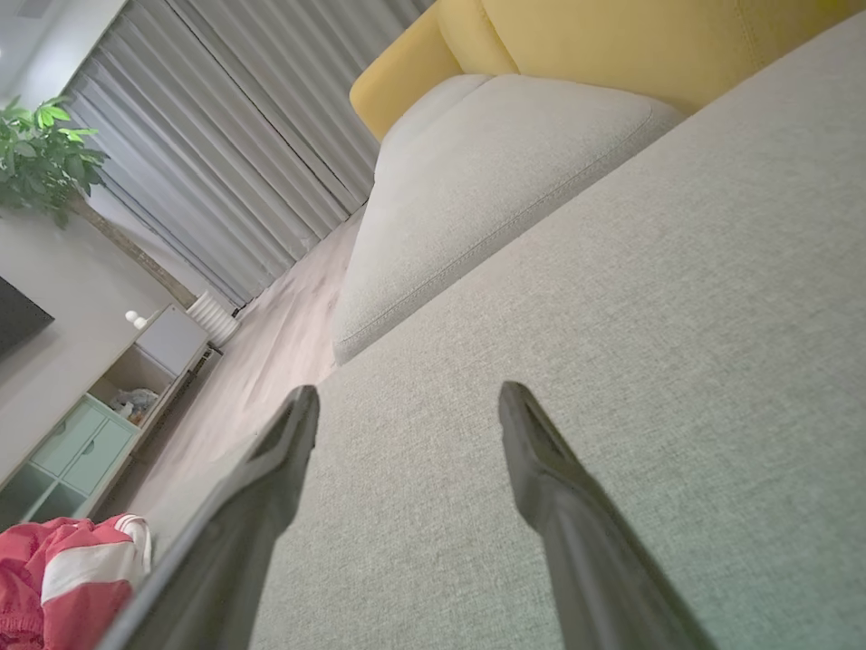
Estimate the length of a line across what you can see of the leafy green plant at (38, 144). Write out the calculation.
Real size ≈ 70.9 cm
Endpoints: (28, 212), (46, 101)
Size in the image = √((46 − 28)² + (212 − 101)²) = 112 px
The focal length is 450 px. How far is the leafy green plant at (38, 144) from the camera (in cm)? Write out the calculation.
Depth = focal length × real size / size in the image = 450 × 70.9 / 112 = 284.9 cm
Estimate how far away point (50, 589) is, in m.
0.35
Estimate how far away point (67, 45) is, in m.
3.02
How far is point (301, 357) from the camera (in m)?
1.90
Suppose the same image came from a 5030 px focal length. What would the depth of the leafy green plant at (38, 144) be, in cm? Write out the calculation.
Depth = focal length × real size / size in the image = 5030 × 70.9 / 112 = 3184.2 cm
